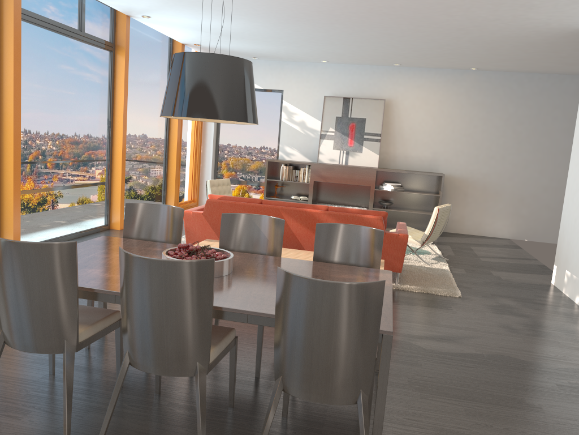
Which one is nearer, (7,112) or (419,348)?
(419,348)

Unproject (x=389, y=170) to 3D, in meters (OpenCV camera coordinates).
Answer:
(1.87, -0.79, 9.41)

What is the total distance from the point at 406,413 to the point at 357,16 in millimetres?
4955

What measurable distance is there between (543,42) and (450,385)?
556cm

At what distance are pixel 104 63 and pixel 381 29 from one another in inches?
154

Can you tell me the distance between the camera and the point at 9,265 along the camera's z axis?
2356mm

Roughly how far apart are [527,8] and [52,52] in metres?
5.48

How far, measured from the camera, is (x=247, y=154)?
10687 mm

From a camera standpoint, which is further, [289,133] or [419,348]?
[289,133]

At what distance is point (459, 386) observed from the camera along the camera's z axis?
11.0ft

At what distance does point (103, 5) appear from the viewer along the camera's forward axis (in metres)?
6.98

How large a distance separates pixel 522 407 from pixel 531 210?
7.37 m

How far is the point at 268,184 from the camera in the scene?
10101 millimetres

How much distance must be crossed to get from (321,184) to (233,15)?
3.88m

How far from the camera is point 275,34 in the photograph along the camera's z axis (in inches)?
306

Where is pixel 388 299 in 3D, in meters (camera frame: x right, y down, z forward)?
(0.54, 0.47, 2.72)

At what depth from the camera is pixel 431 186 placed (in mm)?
9798

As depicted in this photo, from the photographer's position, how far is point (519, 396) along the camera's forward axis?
10.7 ft

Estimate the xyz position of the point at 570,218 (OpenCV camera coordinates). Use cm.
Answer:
(336, 7, 599)

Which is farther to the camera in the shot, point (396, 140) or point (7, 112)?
point (396, 140)

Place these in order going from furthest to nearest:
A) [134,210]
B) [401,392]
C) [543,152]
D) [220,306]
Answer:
1. [543,152]
2. [134,210]
3. [401,392]
4. [220,306]

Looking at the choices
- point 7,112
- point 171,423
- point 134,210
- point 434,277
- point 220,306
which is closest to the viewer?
point 220,306

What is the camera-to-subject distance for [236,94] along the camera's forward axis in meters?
2.71
